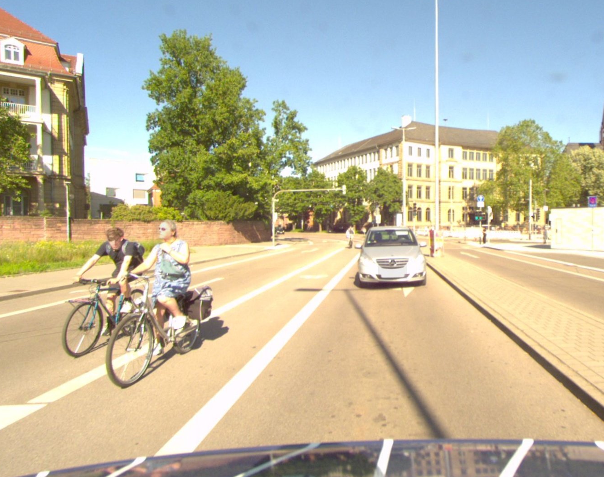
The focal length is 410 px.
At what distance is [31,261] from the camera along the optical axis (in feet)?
62.7

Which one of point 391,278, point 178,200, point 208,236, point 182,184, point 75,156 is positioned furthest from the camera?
point 178,200

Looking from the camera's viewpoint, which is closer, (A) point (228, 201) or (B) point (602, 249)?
(B) point (602, 249)

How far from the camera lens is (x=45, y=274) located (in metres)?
17.1

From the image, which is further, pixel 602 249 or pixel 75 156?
pixel 75 156

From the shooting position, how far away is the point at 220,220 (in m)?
40.6

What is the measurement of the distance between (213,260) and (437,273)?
1404cm

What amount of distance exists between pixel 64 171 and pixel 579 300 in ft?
147

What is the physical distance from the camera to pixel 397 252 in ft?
33.7

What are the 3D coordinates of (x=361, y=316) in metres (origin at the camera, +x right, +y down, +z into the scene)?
(1.20, 1.49, 7.81)

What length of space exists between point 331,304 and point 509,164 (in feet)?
234

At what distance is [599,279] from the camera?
37.5 ft

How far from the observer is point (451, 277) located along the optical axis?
460 inches

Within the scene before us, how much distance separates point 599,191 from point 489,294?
239ft

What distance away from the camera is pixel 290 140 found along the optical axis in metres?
46.5

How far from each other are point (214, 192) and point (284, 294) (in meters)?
32.1

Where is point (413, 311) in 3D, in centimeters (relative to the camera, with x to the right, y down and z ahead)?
(225, 145, 790)

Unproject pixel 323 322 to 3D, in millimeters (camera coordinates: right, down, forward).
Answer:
(478, 1518, 7553)

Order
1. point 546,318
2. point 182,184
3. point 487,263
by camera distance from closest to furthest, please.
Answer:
1. point 546,318
2. point 487,263
3. point 182,184

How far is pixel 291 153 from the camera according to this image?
4429cm

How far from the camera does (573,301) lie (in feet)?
26.1

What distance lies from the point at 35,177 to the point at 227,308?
3944 centimetres

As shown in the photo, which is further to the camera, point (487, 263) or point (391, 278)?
point (487, 263)
